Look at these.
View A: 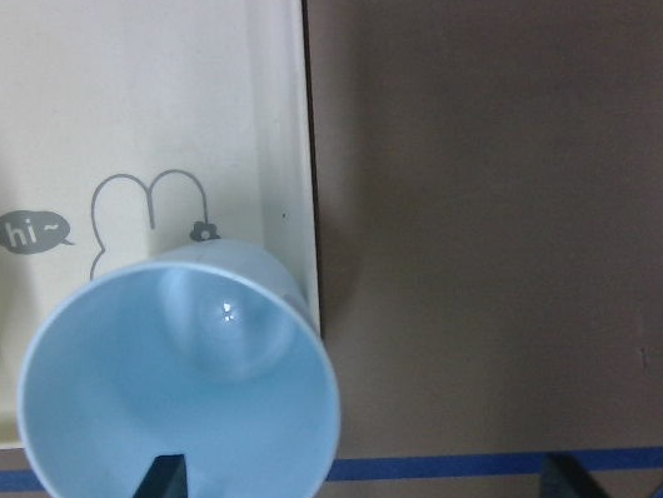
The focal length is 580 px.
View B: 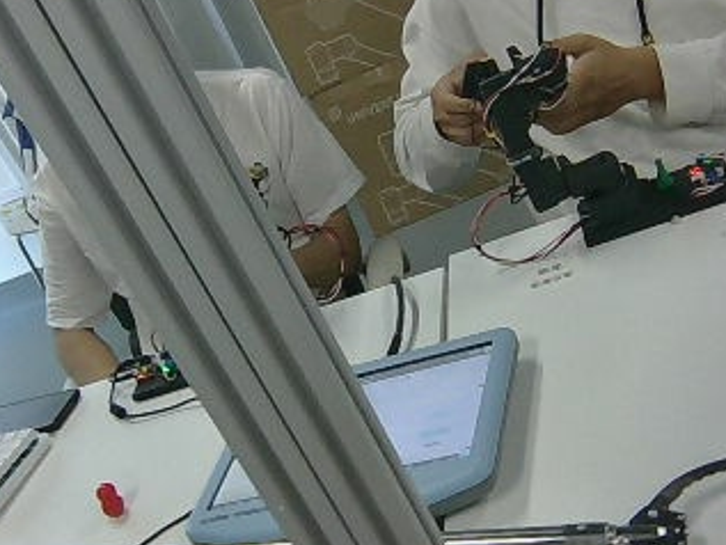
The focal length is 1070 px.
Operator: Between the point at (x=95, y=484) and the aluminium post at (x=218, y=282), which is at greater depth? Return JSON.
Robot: {"value": "point at (x=95, y=484)"}
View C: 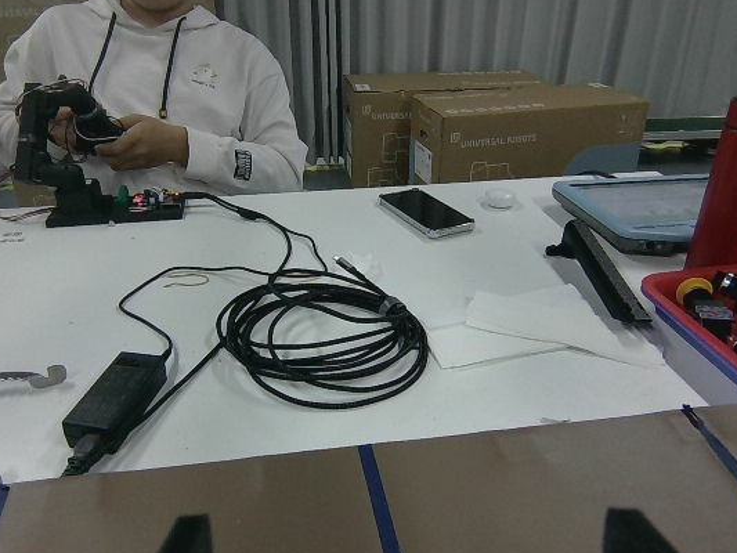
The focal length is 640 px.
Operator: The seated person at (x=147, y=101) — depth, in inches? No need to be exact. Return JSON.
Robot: {"value_in": 48}
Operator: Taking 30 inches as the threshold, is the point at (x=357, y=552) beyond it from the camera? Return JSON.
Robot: {"value": false}
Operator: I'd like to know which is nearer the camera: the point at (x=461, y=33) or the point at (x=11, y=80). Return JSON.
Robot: {"value": "point at (x=11, y=80)"}
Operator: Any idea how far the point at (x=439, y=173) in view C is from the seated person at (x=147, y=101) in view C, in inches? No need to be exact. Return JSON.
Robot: {"value_in": 61}
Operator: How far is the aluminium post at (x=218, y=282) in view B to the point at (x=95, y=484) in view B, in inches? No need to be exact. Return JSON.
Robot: {"value_in": 30}
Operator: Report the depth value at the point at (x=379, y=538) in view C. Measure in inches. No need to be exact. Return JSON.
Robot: {"value_in": 15}
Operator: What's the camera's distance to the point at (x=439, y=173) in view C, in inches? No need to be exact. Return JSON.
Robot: {"value_in": 102}
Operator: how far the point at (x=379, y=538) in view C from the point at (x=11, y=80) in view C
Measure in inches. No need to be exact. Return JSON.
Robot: {"value_in": 50}
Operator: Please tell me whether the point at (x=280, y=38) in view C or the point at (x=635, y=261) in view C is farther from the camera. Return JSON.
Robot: {"value": "point at (x=280, y=38) in view C"}
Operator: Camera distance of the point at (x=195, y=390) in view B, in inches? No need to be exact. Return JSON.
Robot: {"value_in": 18}
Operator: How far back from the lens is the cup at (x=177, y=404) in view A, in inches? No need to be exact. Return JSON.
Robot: {"value_in": 8}
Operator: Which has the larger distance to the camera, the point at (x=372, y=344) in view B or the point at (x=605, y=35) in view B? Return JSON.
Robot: {"value": "point at (x=605, y=35) in view B"}
